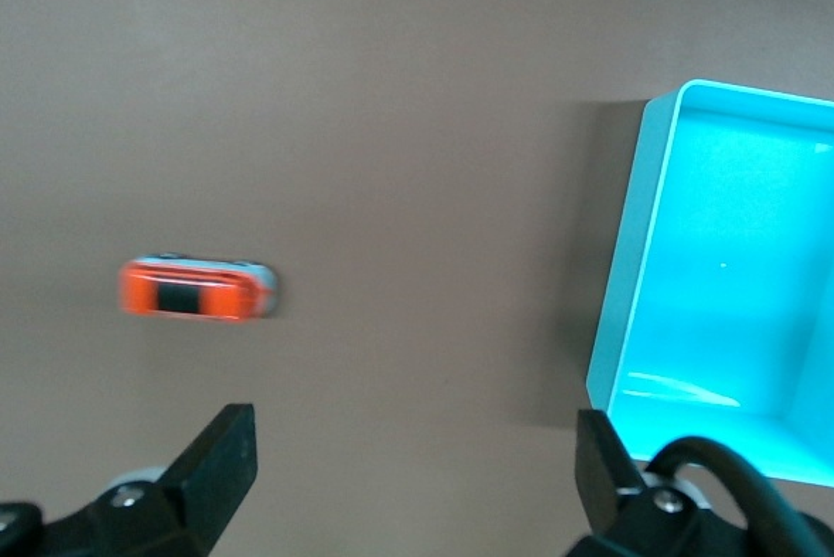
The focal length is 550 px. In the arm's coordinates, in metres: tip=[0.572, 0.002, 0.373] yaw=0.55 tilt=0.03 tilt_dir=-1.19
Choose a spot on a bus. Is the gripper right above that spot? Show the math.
Bus: pixel (196, 289)
Going straight down, the gripper lands at: (443, 224)
Gap right in the image ≈ -0.228 m
Gap up in the image ≈ -0.050 m
Image right, in the arm's axes = (cos(yaw), sin(yaw)) = (cos(0.55), sin(0.55)) = (0.853, 0.523)
Image up, in the arm's axes = (-sin(yaw), cos(yaw)) = (-0.523, 0.853)
Move = gap right * image right + gap up * image up = -0.228 * (0.853, 0.523) + (-0.050) * (-0.523, 0.853) = (-0.168, -0.162) m
New position = tip + move = (0.572, 0.002) + (-0.168, -0.162) = (0.404, -0.160) m
Length of the move = sqrt((-0.168)^2 + (-0.162)^2) = 0.233 m
Lined up (within 0.02 m)? 0.233 >= 0.02, so no
